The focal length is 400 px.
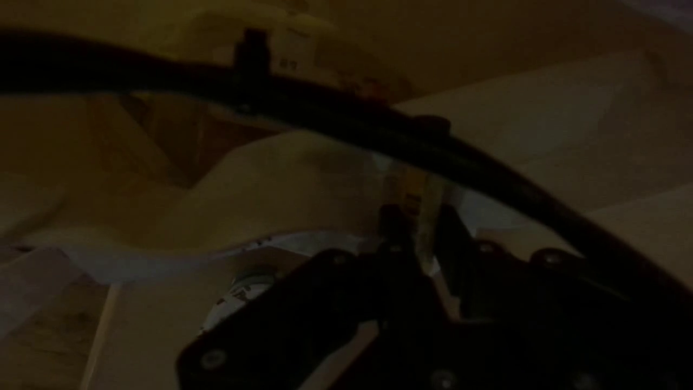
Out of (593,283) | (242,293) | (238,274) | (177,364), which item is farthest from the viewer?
(238,274)

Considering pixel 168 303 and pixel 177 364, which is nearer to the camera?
pixel 177 364

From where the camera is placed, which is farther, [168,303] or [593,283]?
[168,303]

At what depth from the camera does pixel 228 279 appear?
0.431m

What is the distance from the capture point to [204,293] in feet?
1.414

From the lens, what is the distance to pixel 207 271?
0.427 meters

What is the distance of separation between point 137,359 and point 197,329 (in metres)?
0.071

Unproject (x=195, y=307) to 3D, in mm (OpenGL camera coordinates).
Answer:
(-168, -122, -432)

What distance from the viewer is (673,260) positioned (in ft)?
1.584

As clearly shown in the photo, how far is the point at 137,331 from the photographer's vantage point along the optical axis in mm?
427

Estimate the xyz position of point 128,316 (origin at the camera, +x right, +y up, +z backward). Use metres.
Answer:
(-0.235, -0.128, -0.423)

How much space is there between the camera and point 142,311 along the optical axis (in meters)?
0.424

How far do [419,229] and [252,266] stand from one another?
0.306m

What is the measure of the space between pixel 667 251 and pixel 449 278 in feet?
1.583

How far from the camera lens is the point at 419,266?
118 millimetres

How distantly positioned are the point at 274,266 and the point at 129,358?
18.5 cm

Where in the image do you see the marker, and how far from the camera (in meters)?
(427,209), 0.158 meters

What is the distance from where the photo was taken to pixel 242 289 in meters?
0.350

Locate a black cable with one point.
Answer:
[324, 111]
